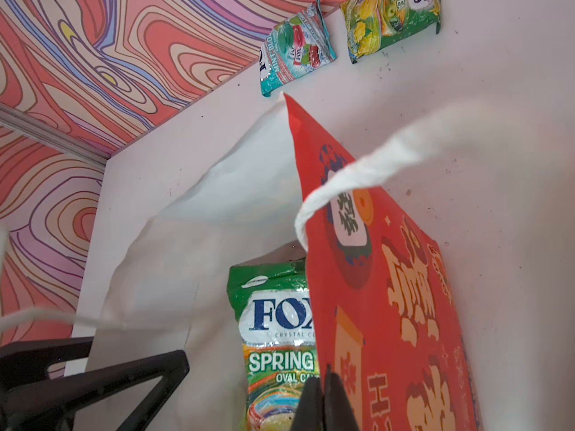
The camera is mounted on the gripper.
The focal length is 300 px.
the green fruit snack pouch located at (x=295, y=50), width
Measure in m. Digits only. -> 0.134
